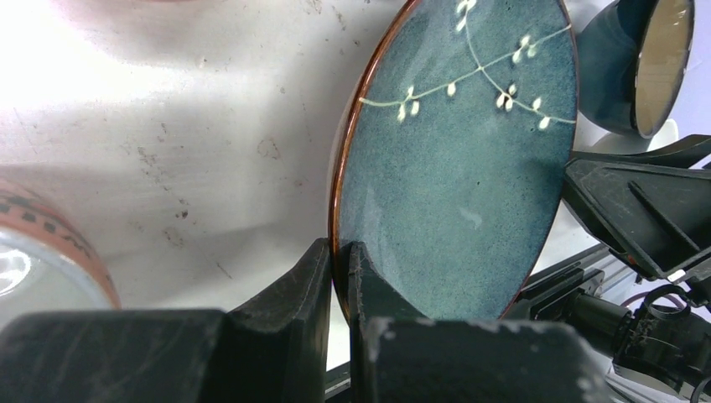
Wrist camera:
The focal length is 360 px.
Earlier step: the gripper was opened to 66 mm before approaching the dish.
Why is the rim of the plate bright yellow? It isn't; the rim is brown.
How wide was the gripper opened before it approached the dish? 66 mm
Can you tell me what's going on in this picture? A black gripper is at the edge of a blue-green plate decorated with a pale branch pattern, held above a scuffed white surface with cup-like items nearby.
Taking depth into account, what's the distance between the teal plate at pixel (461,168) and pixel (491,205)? Roughly 42 millimeters.
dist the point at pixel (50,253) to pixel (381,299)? Estimated: 65 millimeters.
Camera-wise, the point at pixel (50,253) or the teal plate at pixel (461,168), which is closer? The point at pixel (50,253) sits closer.
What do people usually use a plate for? Serving or holding food.
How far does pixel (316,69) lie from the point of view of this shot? Pixel (316,69) sits about 182 millimeters away.
